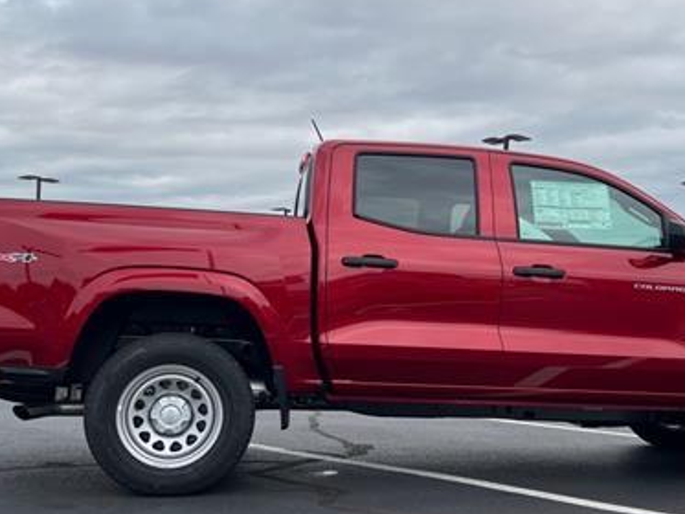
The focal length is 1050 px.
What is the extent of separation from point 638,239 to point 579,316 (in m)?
0.66

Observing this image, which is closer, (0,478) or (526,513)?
(526,513)

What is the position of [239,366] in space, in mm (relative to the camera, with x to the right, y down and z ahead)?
(-603, 643, 6170)

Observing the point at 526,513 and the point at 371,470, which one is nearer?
the point at 526,513

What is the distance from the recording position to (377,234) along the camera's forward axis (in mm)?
6188

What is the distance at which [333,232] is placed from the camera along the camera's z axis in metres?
6.16

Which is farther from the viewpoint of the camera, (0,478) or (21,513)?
(0,478)

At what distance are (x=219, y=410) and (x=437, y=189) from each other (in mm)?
1870

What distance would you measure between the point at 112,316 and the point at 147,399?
0.56 m

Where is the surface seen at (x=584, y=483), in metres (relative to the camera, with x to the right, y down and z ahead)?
(1.54, 1.44, 6.56)

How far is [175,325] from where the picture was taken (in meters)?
6.40

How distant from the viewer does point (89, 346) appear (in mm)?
6296

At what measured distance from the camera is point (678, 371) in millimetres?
6254

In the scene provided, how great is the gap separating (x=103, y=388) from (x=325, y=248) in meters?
1.47

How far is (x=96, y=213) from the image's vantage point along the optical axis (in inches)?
239

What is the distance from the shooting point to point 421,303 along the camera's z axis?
20.0 ft

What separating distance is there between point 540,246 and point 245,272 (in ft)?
5.80

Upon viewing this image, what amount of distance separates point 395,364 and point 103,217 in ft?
6.15

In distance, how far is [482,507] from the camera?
18.8 ft

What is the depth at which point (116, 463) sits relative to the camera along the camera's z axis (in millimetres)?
5889

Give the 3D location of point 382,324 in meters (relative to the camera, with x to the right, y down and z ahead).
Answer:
(0.24, 0.39, 6.08)
